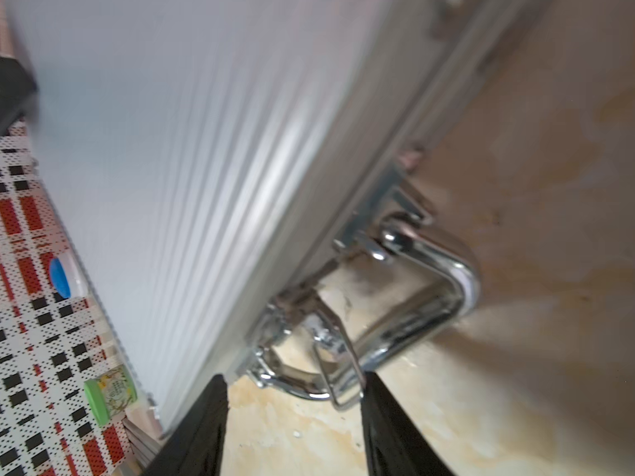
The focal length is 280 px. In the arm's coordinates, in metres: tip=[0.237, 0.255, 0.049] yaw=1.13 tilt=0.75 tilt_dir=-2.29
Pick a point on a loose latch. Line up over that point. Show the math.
Loose latch: pixel (338, 369)
Going straight down, the gripper lands at: (347, 340)
Gap right in the picture ≈ 0.000 m
Gap up in the picture ≈ -0.010 m
Picture right, in the arm's axes = (cos(yaw), sin(yaw)) = (cos(1.13), sin(1.13)) = (0.427, 0.904)
Picture up, in the arm's axes = (-sin(yaw), cos(yaw)) = (-0.904, 0.427)
Move = gap right × picture right + gap up × picture up = 0.000 × (0.427, 0.904) + (-0.010) × (-0.904, 0.427) = (0.009, -0.004) m
Goal = tip + move = (0.237, 0.255) + (0.009, -0.004) = (0.246, 0.251) m
Distance to move = √(0.009² + (-0.004)²) = 0.010 m
Lined up already (within 0.02 m)? 0.010 < 0.02, so yes
